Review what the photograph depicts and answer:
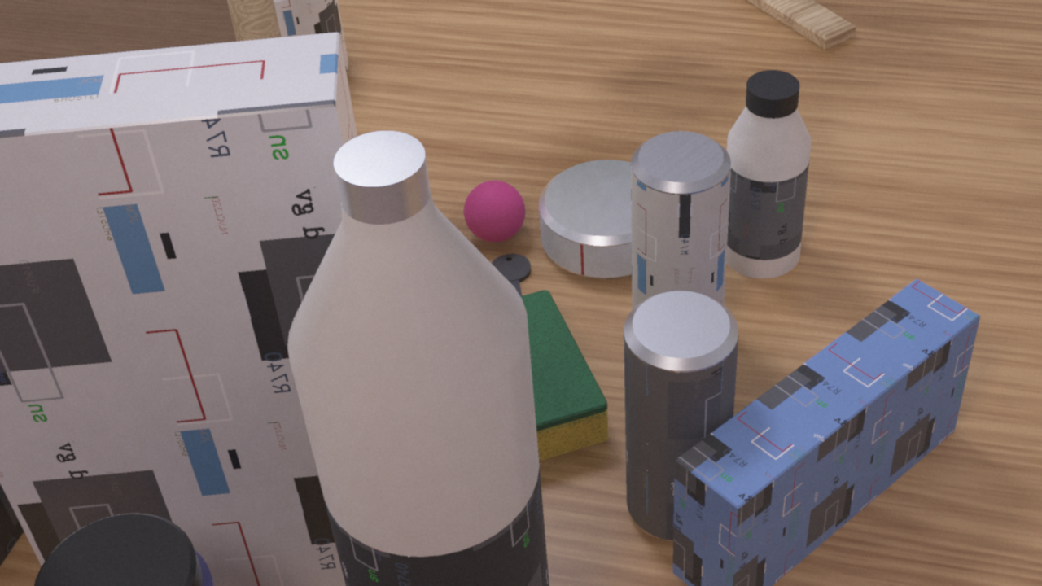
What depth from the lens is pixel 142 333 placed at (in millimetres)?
572

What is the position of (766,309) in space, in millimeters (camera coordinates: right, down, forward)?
(149, 10, 833)

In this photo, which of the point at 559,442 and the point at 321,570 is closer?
the point at 321,570

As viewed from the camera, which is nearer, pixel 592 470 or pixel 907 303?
pixel 907 303

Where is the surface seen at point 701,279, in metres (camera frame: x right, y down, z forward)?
(0.099, -0.007, 0.757)

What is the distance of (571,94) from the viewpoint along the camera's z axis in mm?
1014

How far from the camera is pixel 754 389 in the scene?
0.786 meters

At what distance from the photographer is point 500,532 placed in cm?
53.0

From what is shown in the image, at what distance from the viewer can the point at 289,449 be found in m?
0.627

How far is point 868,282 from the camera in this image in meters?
0.845

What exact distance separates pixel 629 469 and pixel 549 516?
0.196ft

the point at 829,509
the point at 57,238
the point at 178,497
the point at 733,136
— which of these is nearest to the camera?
the point at 57,238

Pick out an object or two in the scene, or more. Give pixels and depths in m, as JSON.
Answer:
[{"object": "ball", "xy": [494, 211], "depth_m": 0.867}, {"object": "box", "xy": [821, 442], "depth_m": 0.639}]

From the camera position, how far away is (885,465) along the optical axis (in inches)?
27.91

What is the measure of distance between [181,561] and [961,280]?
1.685 feet

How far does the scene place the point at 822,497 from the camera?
2.210 feet

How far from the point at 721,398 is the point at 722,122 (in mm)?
377

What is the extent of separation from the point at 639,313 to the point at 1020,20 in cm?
56.2
